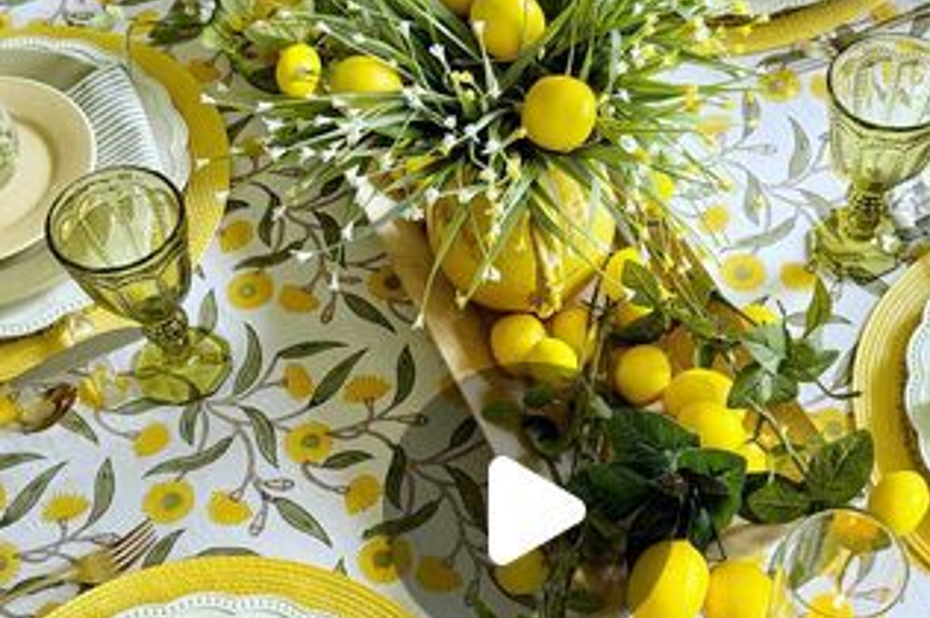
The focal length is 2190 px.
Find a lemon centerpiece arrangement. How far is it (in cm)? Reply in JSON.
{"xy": [475, 72], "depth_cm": 155.7}
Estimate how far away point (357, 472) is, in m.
1.617
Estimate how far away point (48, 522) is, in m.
1.602
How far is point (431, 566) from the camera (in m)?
1.565
